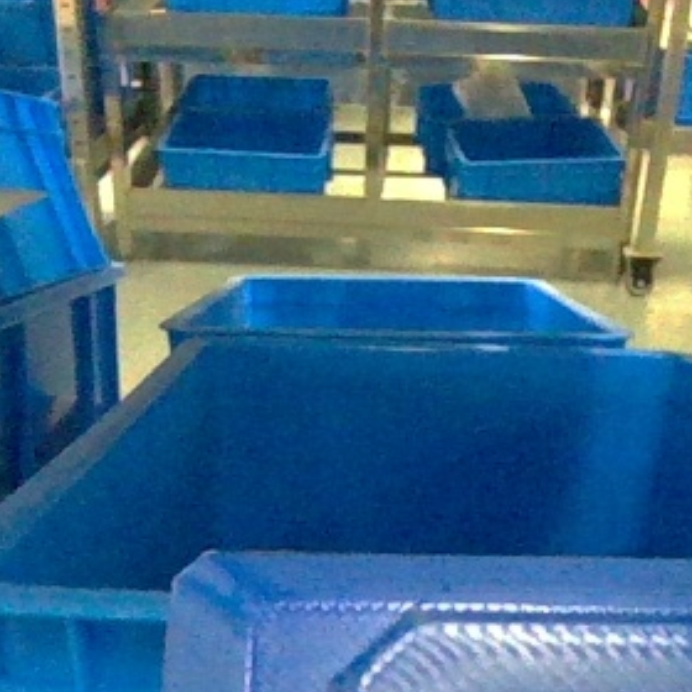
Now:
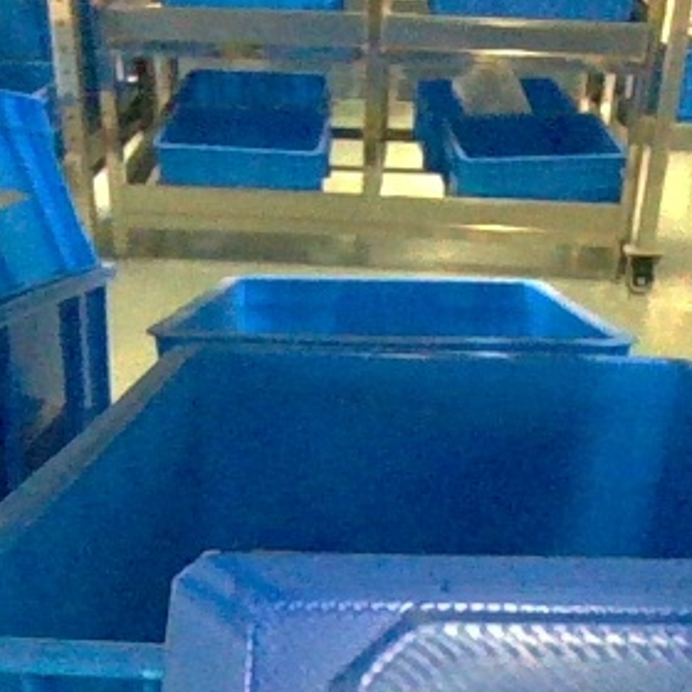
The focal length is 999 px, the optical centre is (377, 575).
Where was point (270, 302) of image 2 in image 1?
[276, 300]
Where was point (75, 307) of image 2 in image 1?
[86, 306]
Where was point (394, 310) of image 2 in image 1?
[397, 308]
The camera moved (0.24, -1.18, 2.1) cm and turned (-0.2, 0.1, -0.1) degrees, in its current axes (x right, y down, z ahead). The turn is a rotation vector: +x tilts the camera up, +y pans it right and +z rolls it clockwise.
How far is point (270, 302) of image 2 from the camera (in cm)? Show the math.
In image 1: (276, 300)
Lens distortion: small
With the camera's turn undone = (276, 300) rotated by (0.2, -0.1, 0.1) degrees = (275, 296)
Disparity in y = 296 - 302 = -6 px, too small to triangulate
Depth by eye ≈ 102.2 cm
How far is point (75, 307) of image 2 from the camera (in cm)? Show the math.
In image 1: (86, 306)
Lens distortion: small
With the camera's turn undone = (86, 306) rotated by (0.2, -0.1, 0.1) degrees = (84, 302)
Disparity in x = 84 - 75 = 9 px, too small to triangulate
Depth by eye ≈ 90.2 cm
